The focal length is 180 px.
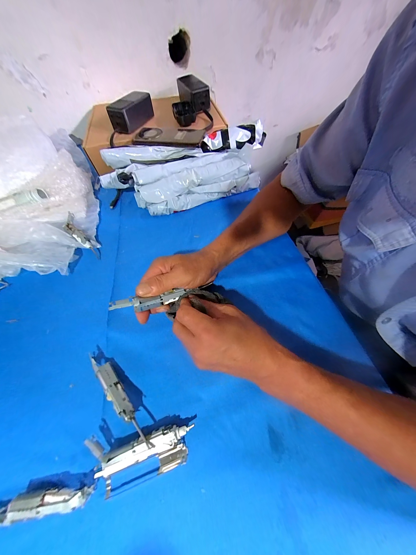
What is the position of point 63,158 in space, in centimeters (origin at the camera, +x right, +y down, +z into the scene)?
(-33.5, -27.7, 41.3)

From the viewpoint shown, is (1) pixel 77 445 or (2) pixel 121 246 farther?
(2) pixel 121 246

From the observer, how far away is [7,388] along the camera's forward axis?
25.3cm

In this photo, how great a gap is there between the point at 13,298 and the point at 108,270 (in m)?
0.171

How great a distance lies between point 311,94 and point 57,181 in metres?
0.887

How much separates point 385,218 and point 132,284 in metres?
0.383

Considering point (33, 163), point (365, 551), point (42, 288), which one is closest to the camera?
point (365, 551)

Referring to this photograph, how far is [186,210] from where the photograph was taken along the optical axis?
0.417 meters

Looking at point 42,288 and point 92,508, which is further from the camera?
point 42,288

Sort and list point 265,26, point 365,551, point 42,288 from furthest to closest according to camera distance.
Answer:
1. point 265,26
2. point 42,288
3. point 365,551

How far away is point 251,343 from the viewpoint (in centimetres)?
19.4

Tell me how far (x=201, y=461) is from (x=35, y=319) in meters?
0.331

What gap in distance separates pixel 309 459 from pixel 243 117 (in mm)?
918

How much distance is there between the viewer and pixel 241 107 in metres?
0.633

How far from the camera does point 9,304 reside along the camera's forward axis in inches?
12.64

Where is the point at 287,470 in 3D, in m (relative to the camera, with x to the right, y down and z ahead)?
(0.088, 0.214, 0.198)

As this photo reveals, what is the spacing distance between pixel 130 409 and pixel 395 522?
0.291 meters

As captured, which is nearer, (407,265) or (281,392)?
(281,392)

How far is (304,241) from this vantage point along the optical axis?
0.972 m

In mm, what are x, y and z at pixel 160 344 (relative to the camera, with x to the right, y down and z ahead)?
(-73, 103, 273)

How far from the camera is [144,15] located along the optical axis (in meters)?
0.417

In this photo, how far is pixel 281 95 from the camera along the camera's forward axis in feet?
2.080

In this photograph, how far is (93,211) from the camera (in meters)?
0.430
